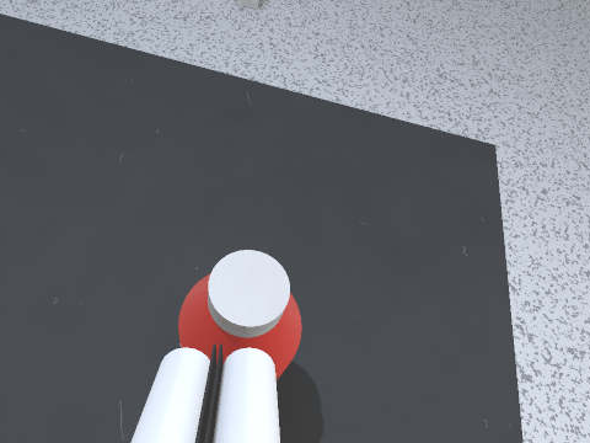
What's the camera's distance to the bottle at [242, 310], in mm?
roughly 146 mm
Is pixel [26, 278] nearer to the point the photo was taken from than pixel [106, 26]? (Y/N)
Y
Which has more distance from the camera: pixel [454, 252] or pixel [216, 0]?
pixel [216, 0]
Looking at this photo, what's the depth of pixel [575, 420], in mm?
roughly 1000 mm
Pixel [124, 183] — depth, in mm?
roughly 317 mm
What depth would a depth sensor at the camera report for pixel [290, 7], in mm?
roughly 1693 mm
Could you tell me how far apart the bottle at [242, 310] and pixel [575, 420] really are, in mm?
roughly 1154 mm
